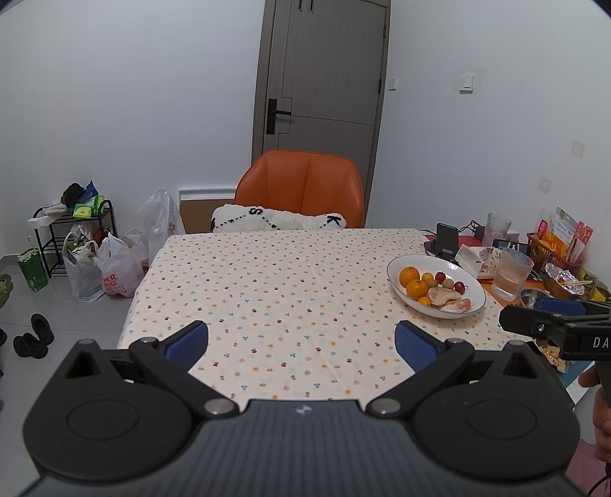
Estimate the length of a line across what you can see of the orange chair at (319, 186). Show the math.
Real size ~ 43.8 cm
Edges: (246, 171), (363, 196)
Size in the image = sqrt((363 - 246)**2 + (196 - 171)**2) = 120 px
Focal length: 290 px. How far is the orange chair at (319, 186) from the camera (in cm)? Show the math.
Depth = focal length * real size / size in the image = 290 * 43.8 / 120 = 105.8 cm
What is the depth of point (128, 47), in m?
1.173
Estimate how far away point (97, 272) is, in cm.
137.6
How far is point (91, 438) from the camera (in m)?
0.038
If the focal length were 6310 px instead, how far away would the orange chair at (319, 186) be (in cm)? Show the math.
Depth = focal length * real size / size in the image = 6310 * 43.8 / 120 = 2303.2 cm
